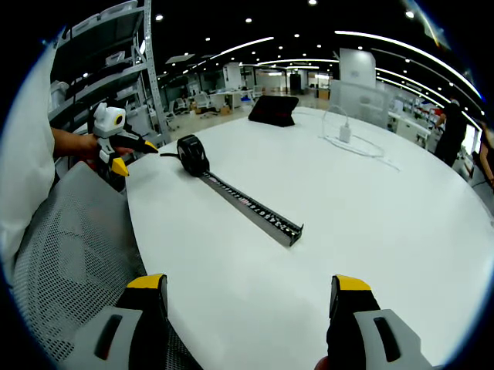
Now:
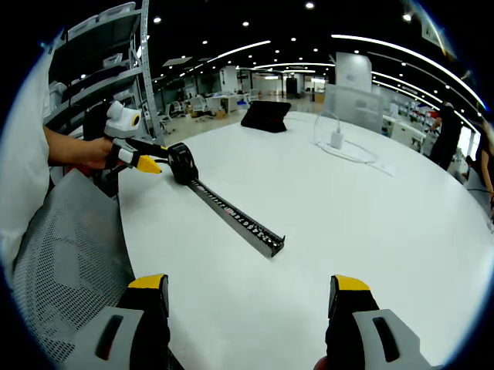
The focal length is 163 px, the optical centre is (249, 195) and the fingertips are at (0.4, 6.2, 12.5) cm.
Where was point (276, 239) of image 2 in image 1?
[294, 228]
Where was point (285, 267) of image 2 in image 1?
[301, 257]
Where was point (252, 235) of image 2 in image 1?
[270, 224]
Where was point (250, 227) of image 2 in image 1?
[267, 216]
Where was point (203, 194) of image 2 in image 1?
[215, 185]
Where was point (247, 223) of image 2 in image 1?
[263, 212]
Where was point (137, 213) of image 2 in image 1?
[147, 205]
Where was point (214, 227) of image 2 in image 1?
[228, 218]
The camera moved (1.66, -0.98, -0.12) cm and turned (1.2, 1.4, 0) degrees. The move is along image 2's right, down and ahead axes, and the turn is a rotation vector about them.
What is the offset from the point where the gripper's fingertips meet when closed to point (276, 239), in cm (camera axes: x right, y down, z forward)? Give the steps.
In image 1: (294, 228)
Lens distortion: small
Corrected for the turn = (294, 228) rotated by (-1.2, -1.4, 0) degrees = (290, 231)
Parallax in x = 290 - 276 = 14 px
Pixels from centre = 290 - 249 = 41 px
Depth = (focal length × move right - pixels from centre × move ahead) / parallax = (163 × 1.66 - 41 × (-0.12)) / 14 = (270.58 - (-4.92)) / 14 = 275.5 / 14 = 19.7 cm
Right of the camera = (x - centre x) × depth / focal length = (276 - 249) × 19.7 / 163 = 3.3 cm
Down from the camera = (y - centre y) × depth / focal length = (239 - 195) × 19.7 / 163 = 5.3 cm
Offset = (right, down, depth) - fingertips = (3.3, 5.3, 19.7) - (0.4, 6.2, 12.5) = (2.9, -0.9, 7.2) cm
Would closing now pinch that exact spot? no
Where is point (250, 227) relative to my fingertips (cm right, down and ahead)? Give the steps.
In image 1: (267, 216)
Lens distortion: small
Corrected for the turn = (267, 216) rotated by (-1.2, -1.4, 0) degrees = (263, 219)
Parallax in x = 263 - 250 = 13 px
Pixels from centre = 263 - 249 = 14 px
Depth = (focal length × move right - pixels from centre × move ahead) / parallax = (163 × 1.66 - 14 × (-0.12)) / 13 = (270.58 - (-1.68)) / 13 = 272.26 / 13 = 20.9 cm
Right of the camera = (x - centre x) × depth / focal length = (250 - 249) × 20.9 / 163 = 0.1 cm
Down from the camera = (y - centre y) × depth / focal length = (227 - 195) × 20.9 / 163 = 4.1 cm
Offset = (right, down, depth) - fingertips = (0.1, 4.1, 20.9) - (0.4, 6.2, 12.5) = (-0.3, -2.1, 8.4) cm
Would closing now pinch that exact spot? no
